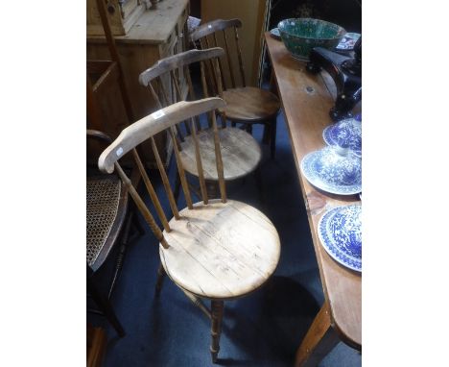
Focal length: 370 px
the green patterned bowl at 309,36 depth (from camera): 6.5ft
the wooden chair at 201,227 real width: 1.0ft
bigger (the green patterned bowl at 309,36 or the wooden chair at 201,227): the wooden chair
